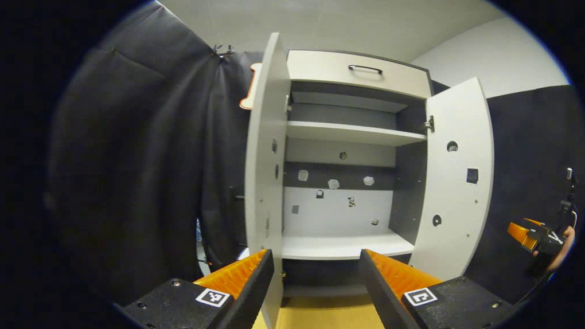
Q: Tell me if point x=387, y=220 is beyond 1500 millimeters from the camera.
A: No.
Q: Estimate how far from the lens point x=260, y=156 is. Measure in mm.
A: 288 millimeters, roughly.
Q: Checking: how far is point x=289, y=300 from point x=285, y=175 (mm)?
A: Close to 632 millimeters.
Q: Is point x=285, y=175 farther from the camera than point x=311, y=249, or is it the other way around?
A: Point x=285, y=175 is farther.
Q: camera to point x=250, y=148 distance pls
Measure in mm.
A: That's 265 millimeters.
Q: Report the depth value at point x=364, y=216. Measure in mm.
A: Somewhere near 757 millimeters.
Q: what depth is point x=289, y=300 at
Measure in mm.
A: Close to 571 millimeters.
